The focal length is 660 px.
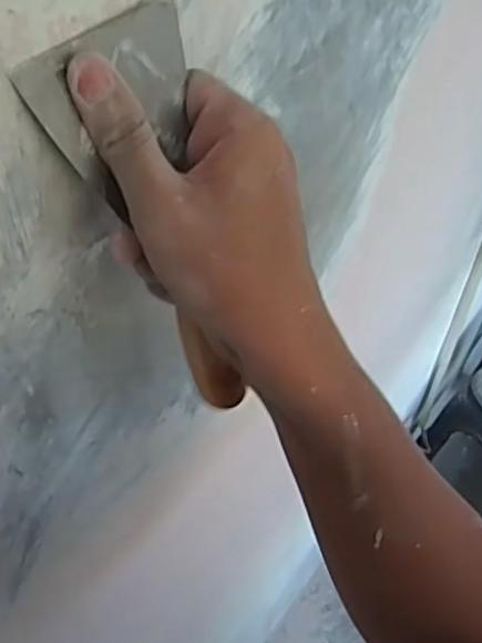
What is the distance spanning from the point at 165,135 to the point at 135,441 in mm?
230

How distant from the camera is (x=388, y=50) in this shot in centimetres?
46.2

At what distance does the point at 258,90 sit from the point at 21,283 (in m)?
0.162

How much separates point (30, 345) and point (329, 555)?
181mm

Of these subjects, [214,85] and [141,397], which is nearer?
[214,85]

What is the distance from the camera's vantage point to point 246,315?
0.245 metres

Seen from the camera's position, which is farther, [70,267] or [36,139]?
[70,267]

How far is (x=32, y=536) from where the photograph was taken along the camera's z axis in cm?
38.2

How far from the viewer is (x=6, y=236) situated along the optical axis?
25.9 centimetres

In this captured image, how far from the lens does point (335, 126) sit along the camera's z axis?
0.453 metres

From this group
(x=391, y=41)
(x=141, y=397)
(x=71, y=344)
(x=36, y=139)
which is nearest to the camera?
(x=36, y=139)

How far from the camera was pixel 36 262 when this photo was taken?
278 millimetres

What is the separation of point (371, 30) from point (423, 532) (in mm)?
306

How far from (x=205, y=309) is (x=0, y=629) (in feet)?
0.936

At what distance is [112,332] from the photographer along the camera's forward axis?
0.350 m

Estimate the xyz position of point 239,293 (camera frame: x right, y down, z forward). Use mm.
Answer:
(0, -10, 242)

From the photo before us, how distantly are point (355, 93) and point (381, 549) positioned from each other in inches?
11.77

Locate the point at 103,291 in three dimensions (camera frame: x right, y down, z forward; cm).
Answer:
(-6.6, -1.4, 32.5)

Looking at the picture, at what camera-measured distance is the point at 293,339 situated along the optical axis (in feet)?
0.813

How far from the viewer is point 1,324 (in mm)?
278

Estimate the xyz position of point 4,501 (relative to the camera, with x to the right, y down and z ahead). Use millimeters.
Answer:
(-123, 94, 341)

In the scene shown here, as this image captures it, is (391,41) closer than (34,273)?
No

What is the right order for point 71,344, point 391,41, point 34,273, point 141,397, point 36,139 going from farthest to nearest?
point 391,41 > point 141,397 > point 71,344 > point 34,273 > point 36,139
